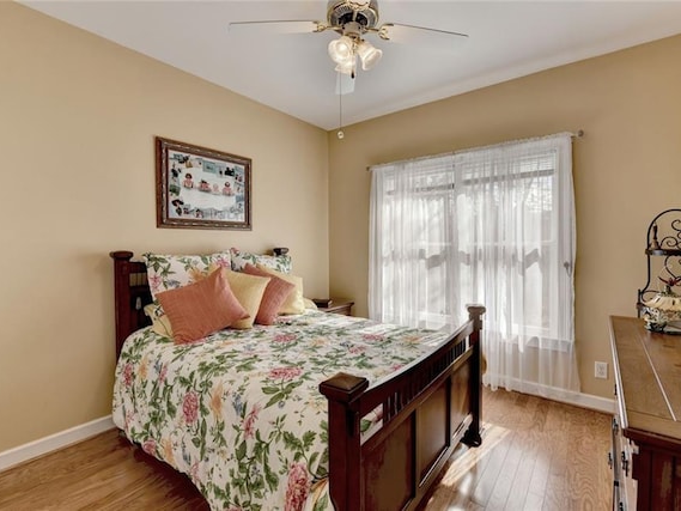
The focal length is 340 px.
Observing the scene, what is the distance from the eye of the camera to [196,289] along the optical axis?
7.55 feet

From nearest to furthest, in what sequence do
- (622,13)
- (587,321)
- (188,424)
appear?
(188,424), (622,13), (587,321)

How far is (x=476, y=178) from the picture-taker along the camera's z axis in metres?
2.93

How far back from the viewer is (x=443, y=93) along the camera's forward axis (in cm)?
313

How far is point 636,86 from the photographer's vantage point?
228cm

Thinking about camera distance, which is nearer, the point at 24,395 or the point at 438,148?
the point at 24,395

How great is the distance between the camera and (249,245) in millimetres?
3361

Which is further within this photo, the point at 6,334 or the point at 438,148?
the point at 438,148

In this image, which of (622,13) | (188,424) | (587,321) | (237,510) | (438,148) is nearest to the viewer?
(237,510)

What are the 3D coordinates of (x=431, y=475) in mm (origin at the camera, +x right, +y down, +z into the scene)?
(443, 1066, 1611)

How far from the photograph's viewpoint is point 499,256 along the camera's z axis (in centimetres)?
281

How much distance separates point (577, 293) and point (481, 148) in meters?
1.42

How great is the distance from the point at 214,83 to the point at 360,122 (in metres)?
1.57

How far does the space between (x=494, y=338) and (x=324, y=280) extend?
2056 mm

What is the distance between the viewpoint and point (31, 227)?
7.00 feet

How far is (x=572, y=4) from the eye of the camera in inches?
77.3

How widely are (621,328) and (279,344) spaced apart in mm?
1738

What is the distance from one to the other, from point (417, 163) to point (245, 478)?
2.88 m

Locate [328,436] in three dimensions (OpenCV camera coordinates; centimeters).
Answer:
(-3, 56, 105)

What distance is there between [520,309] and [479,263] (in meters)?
0.50

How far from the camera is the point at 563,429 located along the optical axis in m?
2.24

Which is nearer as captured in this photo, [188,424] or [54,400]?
[188,424]

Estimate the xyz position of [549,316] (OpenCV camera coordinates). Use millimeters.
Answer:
(1660, 482, 2588)
